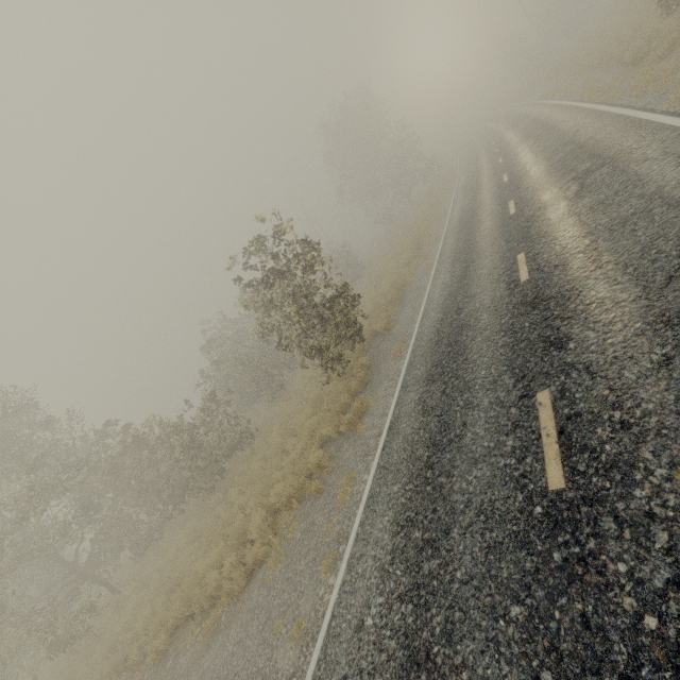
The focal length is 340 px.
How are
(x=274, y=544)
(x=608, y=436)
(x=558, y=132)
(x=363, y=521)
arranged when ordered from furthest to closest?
(x=558, y=132) > (x=274, y=544) > (x=363, y=521) > (x=608, y=436)

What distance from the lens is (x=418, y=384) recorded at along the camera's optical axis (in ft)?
26.1

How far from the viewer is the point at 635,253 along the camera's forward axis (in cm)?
528

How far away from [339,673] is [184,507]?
1818cm

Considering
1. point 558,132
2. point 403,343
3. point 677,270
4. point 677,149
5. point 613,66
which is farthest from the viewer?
point 613,66

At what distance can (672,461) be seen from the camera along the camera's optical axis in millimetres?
3002

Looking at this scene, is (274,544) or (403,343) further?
(403,343)

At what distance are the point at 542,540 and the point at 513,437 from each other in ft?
4.62

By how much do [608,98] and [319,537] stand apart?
17.1 metres

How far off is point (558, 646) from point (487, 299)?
665cm

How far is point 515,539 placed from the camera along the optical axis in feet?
11.7

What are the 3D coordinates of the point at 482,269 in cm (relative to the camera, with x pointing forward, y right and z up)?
(970, 408, 201)

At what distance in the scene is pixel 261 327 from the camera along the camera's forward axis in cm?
1122

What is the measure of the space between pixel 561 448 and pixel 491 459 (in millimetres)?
925

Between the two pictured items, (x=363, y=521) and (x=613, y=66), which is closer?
(x=363, y=521)

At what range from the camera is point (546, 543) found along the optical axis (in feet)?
10.9

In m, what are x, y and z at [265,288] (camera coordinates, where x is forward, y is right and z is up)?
(10.39, -2.29, 1.57)

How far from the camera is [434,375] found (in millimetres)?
7590

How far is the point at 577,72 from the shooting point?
21375 mm

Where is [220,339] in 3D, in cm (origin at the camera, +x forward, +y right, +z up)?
(2592, -911, 4)

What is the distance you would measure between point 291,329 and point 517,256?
24.7 ft

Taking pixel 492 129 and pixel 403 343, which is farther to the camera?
pixel 492 129

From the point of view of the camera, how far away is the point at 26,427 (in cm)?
1611
